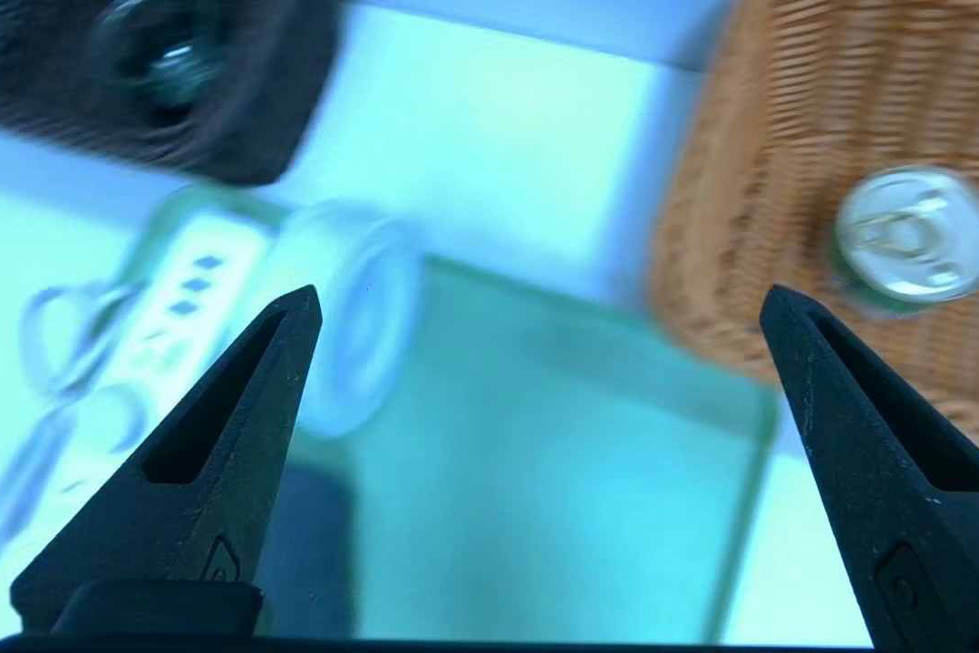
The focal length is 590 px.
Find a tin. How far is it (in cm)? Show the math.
Pixel: (913, 238)
Opposite edges: (916, 166), (916, 312)
Size in pixels = 312 − 166 = 146 px
Actual size ≈ 7.0 cm
Distance from the camera = focal length × actual size / size in pixels = 590 × 7.0 / 146 = 28.3 cm
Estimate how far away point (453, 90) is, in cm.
39.7
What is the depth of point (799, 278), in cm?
30.6
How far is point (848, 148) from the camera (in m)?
0.326
